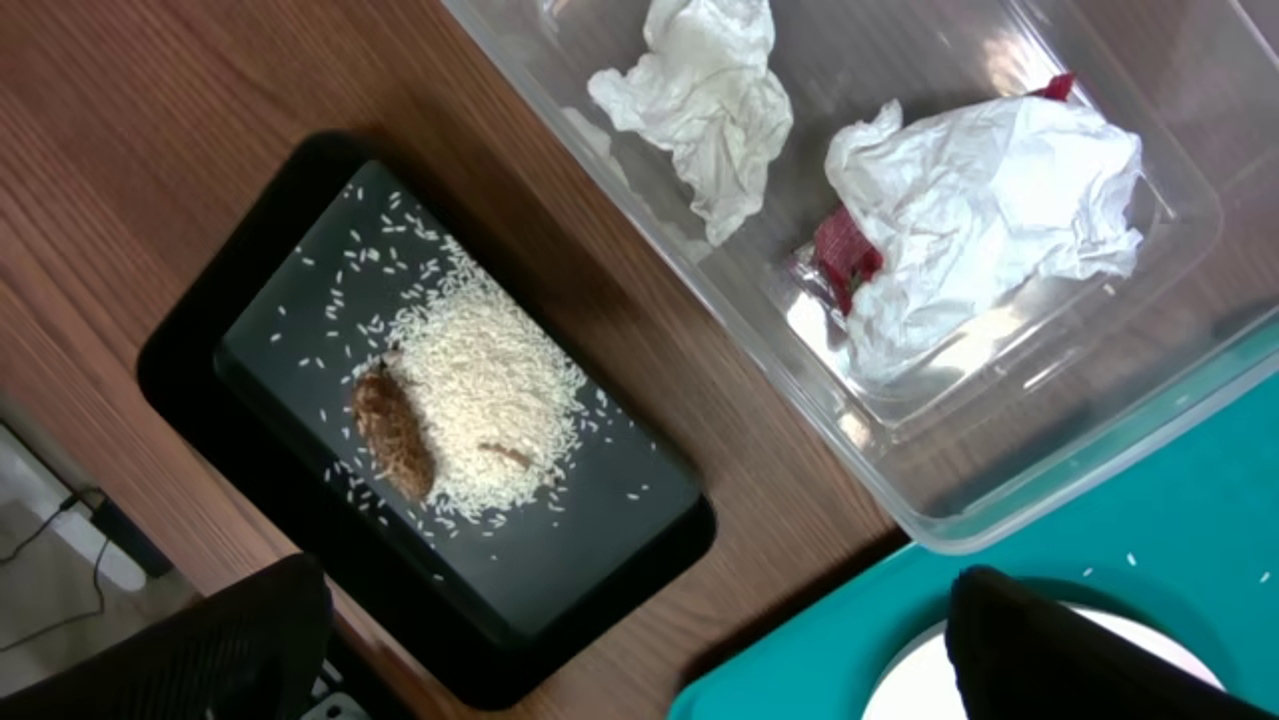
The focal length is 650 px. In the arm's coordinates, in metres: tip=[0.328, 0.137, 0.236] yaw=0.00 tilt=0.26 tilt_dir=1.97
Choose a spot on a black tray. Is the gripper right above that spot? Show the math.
Black tray: pixel (494, 597)
Going straight down, the gripper lands at: (692, 327)
Error right in the image ~ -0.112 m
Error up in the image ~ -0.163 m
Image right, in the arm's axes = (cos(yaw), sin(yaw)) = (cos(0.00), sin(0.00)) = (1.000, 0.000)
Image up, in the arm's axes = (-sin(yaw), cos(yaw)) = (0.000, 1.000)
Move = error right * image right + error up * image up = -0.112 * (1.000, 0.000) + (-0.163) * (0.000, 1.000) = (-0.112, -0.163) m
Target = tip + move = (0.328, 0.137) + (-0.112, -0.163) = (0.216, -0.026) m
Distance to move = sqrt((-0.112)**2 + (-0.163)**2) = 0.198 m
Lined up (within 0.02 m)? 0.198 >= 0.02, so no
